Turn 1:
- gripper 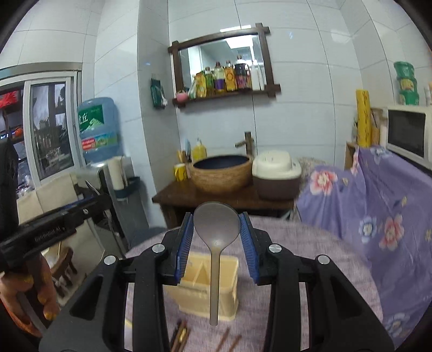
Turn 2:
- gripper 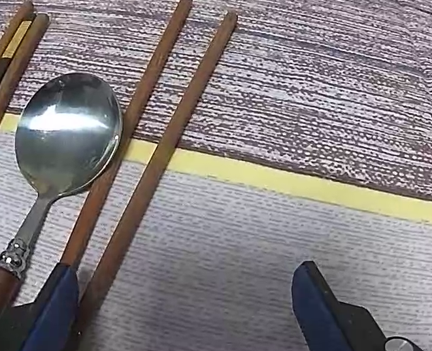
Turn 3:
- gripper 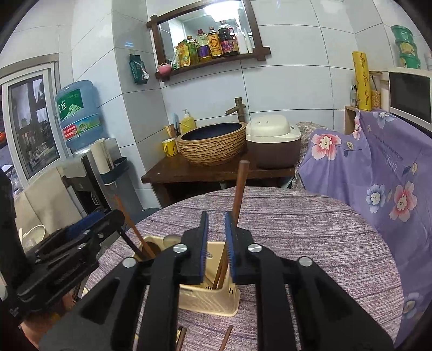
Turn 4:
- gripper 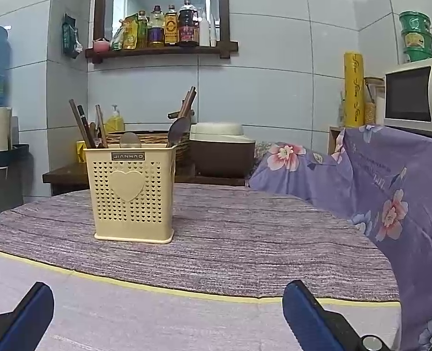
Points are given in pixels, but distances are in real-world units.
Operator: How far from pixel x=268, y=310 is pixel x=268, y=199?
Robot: 439 mm
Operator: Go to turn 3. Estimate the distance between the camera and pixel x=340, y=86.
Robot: 757 mm
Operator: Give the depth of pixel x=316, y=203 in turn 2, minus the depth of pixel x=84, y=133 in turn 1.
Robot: -575 mm
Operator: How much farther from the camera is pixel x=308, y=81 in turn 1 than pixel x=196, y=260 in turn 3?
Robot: 809 mm
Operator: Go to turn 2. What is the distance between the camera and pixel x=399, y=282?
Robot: 133 mm
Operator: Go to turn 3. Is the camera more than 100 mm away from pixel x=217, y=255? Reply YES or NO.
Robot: YES
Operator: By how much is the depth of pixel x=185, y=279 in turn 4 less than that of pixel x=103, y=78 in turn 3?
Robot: 333 mm
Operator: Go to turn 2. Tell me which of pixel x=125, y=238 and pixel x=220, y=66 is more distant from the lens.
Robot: pixel x=220, y=66
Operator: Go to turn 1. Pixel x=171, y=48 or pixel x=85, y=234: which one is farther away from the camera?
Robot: pixel x=171, y=48
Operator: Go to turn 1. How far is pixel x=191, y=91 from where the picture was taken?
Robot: 1039 mm
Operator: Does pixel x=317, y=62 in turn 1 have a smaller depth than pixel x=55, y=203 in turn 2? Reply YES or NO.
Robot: NO
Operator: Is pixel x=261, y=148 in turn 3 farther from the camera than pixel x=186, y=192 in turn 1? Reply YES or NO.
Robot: NO
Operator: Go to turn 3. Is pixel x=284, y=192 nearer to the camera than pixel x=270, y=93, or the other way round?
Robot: pixel x=284, y=192
